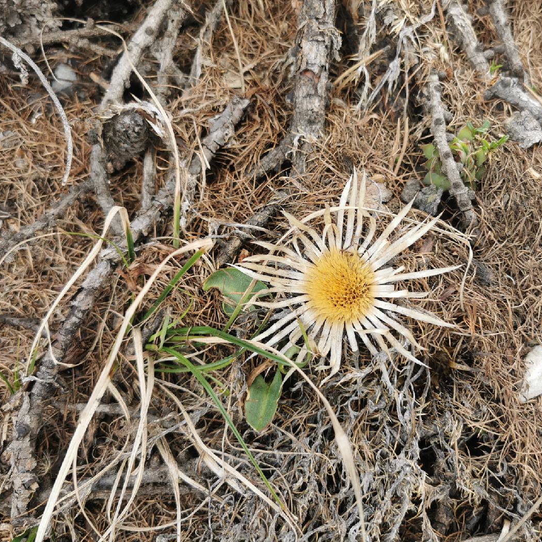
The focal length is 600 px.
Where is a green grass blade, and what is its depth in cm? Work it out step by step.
Pixel: (225, 416)
Edge pixels: (165, 347), (284, 506)
Size in pixels = √((284 − 165)² + (506 − 347)²) = 199 px
True size ≈ 7.8 cm
Distance = focal length × true size ÷ size in pixels = 600 × 7.8 ÷ 199 = 23.5 cm
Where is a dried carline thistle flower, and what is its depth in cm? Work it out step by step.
Pixel: (342, 281)
Edge pixels: (255, 337), (435, 222)
Size in pixels = √((435 − 255)² + (337 − 222)²) = 214 px
True size ≈ 8.9 cm
Distance = focal length × true size ÷ size in pixels = 600 × 8.9 ÷ 214 = 25.0 cm
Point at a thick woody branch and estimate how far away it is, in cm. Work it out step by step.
Pixel: (447, 154)
Edge pixels: (429, 76), (468, 226)
Size in pixels = √((468 − 429)² + (226 − 76)²) = 155 px
True size ≈ 6.7 cm
Distance = focal length × true size ÷ size in pixels = 600 × 6.7 ÷ 155 = 25.9 cm
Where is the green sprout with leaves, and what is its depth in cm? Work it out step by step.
Pixel: (465, 153)
Edge pixels: (423, 180), (508, 136)
Size in pixels = √((508 − 423)² + (180 − 136)²) = 96 px
True size ≈ 4.2 cm
Distance = focal length × true size ÷ size in pixels = 600 × 4.2 ÷ 96 = 26.2 cm
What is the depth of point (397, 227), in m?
0.259
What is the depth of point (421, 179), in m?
0.273
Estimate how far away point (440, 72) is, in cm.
27.7
